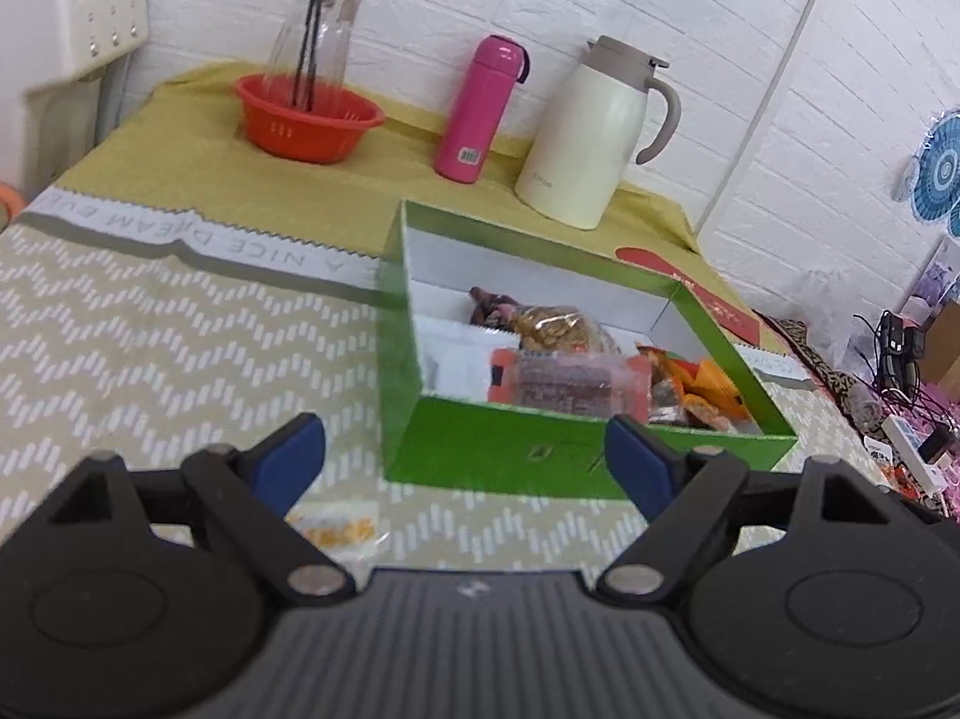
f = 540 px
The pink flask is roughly 6.5 centimeters across.
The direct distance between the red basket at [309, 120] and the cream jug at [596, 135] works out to 36.1 centimeters.
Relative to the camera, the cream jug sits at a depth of 67.2 centimeters.
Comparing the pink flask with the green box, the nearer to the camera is the green box.
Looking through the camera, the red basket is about 52.0 centimeters away.
